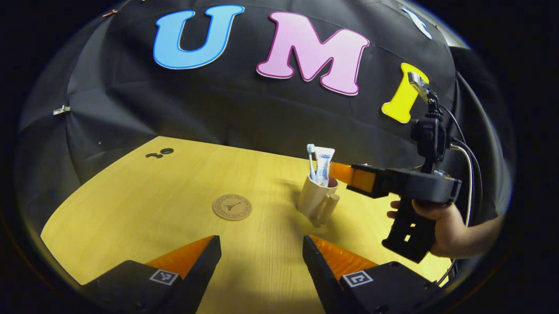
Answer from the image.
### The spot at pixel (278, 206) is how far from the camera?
40 centimetres

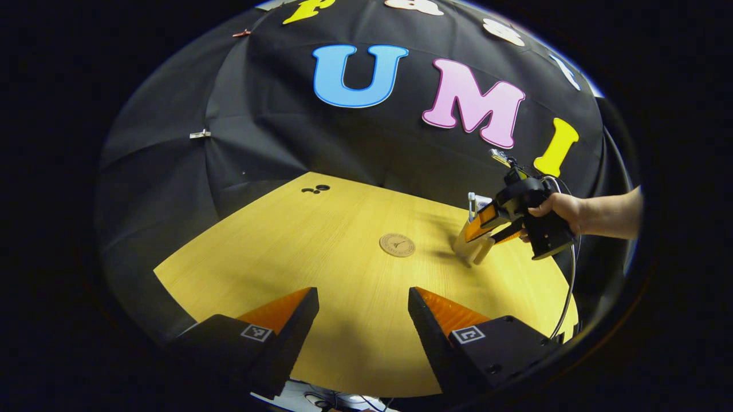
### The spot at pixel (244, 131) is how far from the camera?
58 centimetres

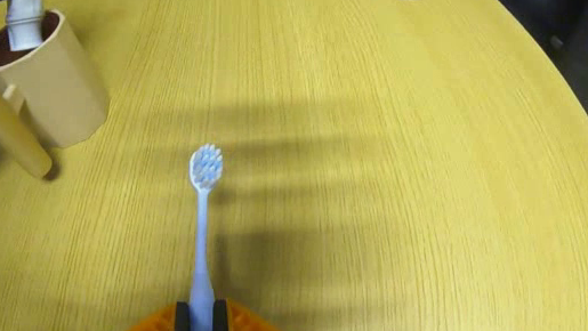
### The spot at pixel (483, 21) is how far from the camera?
36 centimetres

